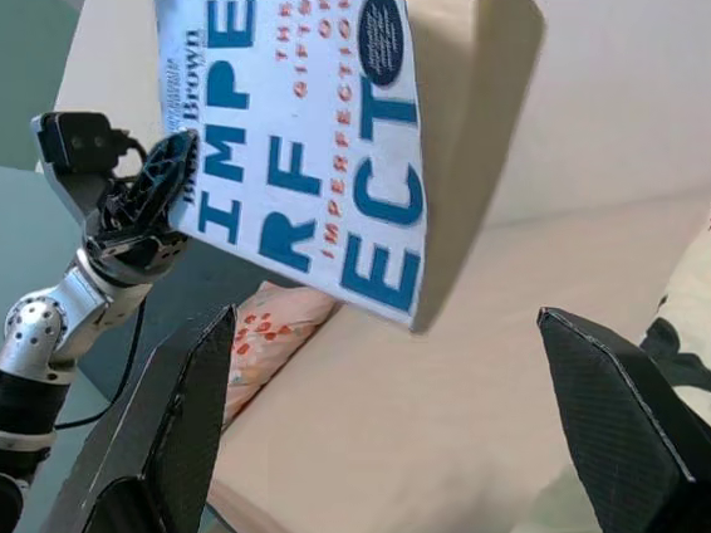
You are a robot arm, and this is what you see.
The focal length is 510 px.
How far are the surface at [216, 88] and the surface at [343, 57] from each other? Tell me briefly. 9.0 cm
Pick the nearer of the surface at [9, 474] and the surface at [206, 92]. Tell me briefly. The surface at [206, 92] is closer to the camera.
From the camera's point of view, is the surface at [216, 88] or the surface at [347, 38] farther away? Tell me briefly. The surface at [216, 88], by depth.
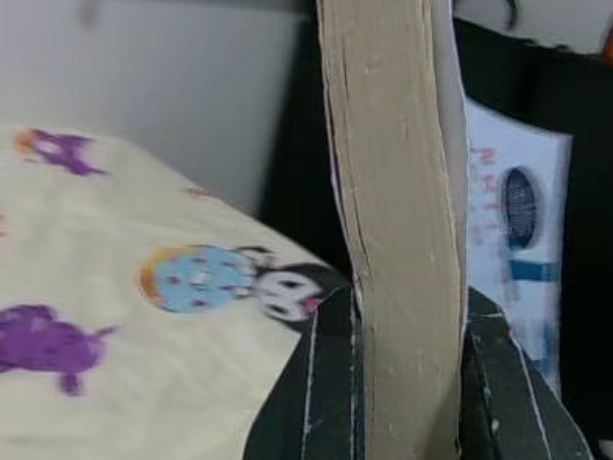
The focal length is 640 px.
How far are the surface at [162, 399] and the surface at [178, 254] from each other? Tell me briefly. 28.2 cm
Pick the nearer of the surface at [372, 445] and the surface at [36, 399]. Tell me briefly. The surface at [372, 445] is closer to the camera.
From the camera's point of view, is the surface at [60, 437] or the surface at [99, 223] farther away? Tell me briefly. The surface at [99, 223], by depth.
